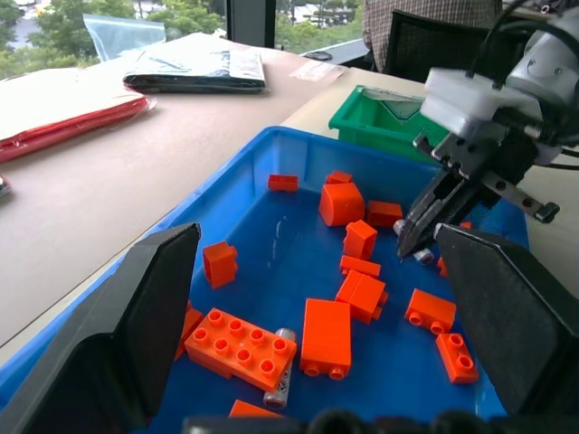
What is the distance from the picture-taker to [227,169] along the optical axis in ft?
0.88

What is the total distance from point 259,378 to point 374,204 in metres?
0.19

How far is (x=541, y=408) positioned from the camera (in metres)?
0.06

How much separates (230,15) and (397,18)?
0.59 m

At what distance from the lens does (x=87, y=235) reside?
286 mm

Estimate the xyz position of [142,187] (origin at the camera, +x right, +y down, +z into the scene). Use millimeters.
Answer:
(-143, -31, 341)

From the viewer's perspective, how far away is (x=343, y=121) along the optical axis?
0.33 metres

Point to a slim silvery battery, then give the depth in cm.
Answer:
(280, 391), 18.6 cm

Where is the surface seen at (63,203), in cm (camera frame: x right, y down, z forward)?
(-20.6, -1.4, 31.7)

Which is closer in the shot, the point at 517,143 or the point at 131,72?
the point at 517,143

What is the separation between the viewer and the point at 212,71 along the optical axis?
0.54 meters

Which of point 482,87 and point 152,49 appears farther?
point 152,49

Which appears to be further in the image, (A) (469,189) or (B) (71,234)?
(B) (71,234)

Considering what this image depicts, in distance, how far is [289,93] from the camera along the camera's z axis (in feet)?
1.86

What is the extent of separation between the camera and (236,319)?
0.675ft

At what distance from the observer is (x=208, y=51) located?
62.2cm

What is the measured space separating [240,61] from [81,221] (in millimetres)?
413

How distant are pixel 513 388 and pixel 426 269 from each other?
211 millimetres
